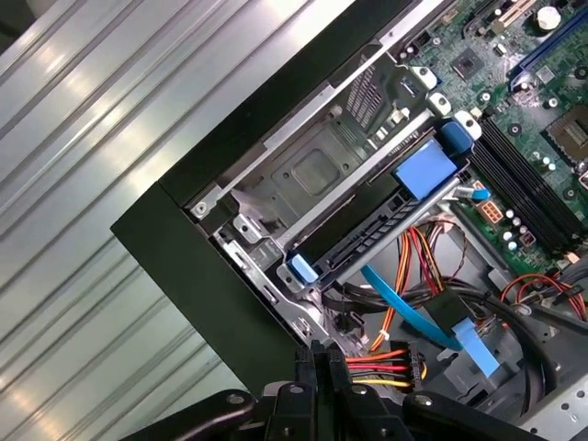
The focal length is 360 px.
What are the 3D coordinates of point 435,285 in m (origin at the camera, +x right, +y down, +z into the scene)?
(0.108, 0.046, 0.276)

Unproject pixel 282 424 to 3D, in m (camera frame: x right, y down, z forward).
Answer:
(-0.003, 0.047, 0.085)

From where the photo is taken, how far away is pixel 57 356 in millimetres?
369

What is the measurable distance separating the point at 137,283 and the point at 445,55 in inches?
14.24

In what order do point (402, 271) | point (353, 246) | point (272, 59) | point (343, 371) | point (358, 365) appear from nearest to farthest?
point (343, 371)
point (358, 365)
point (353, 246)
point (402, 271)
point (272, 59)

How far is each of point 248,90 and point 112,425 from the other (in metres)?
0.365

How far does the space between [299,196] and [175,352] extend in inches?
7.85

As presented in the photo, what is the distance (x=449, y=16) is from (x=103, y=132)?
343 mm

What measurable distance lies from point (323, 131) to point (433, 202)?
169mm

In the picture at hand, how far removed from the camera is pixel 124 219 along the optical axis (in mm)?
182

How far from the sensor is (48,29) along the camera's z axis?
0.357 metres

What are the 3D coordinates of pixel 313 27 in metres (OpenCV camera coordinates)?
(0.019, -0.191, 0.347)

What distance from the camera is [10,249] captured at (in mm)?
369

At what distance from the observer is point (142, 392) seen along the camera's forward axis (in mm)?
365

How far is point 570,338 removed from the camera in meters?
0.256

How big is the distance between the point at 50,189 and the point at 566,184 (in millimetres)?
492

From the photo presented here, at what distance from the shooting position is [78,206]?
1.196 feet

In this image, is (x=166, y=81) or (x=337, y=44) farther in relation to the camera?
(x=166, y=81)

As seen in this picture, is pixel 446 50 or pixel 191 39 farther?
pixel 191 39

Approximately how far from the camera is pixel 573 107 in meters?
0.314

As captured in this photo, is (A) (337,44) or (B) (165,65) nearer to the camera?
(A) (337,44)

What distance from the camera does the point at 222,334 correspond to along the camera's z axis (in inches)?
7.16

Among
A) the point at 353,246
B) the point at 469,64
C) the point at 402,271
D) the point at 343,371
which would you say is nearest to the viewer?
the point at 343,371
